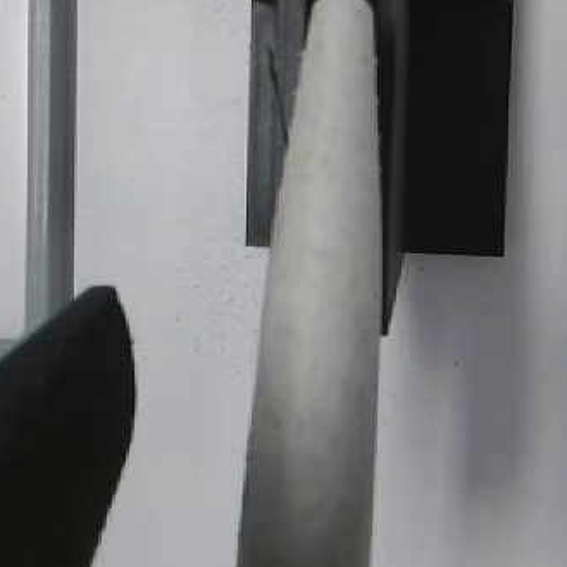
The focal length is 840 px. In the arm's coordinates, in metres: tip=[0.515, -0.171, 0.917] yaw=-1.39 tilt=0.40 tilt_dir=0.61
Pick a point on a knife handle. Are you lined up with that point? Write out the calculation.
Knife handle: pixel (321, 307)
Going straight down, the gripper lands at: (363, 351)
Error right in the image: about -0.005 m
Error up in the image: about 0.007 m
Image right, in the arm's axes = (cos(yaw), sin(yaw)) = (cos(-1.39), sin(-1.39)) = (0.180, -0.984)
Image up, in the arm's axes = (-sin(yaw), cos(yaw)) = (0.984, 0.180)
Move = error right * image right + error up * image up = -0.005 * (0.180, -0.984) + 0.007 * (0.984, 0.180) = (0.006, 0.006) m
New position = tip + move = (0.515, -0.171) + (0.006, 0.006) = (0.521, -0.165) m
Distance to move = sqrt(0.006^2 + 0.006^2) = 0.008 m
Lined up (within 0.02 m)? 0.008 < 0.02, so yes
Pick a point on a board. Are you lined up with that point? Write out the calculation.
Board: pixel (52, 137)
Going straight down, the gripper lands at: (363, 351)
Error right in the image: about -0.115 m
Error up in the image: about 0.028 m
Image right, in the arm's axes = (cos(yaw), sin(yaw)) = (cos(-1.39), sin(-1.39)) = (0.180, -0.984)
Image up, in the arm's axes = (-sin(yaw), cos(yaw)) = (0.984, 0.180)
Move = error right * image right + error up * image up = -0.115 * (0.180, -0.984) + 0.028 * (0.984, 0.180) = (0.007, 0.118) m
New position = tip + move = (0.515, -0.171) + (0.007, 0.118) = (0.522, -0.053) m
Distance to move = sqrt(0.007^2 + 0.118^2) = 0.118 m
Lined up (within 0.02 m)? 0.118 >= 0.02, so no
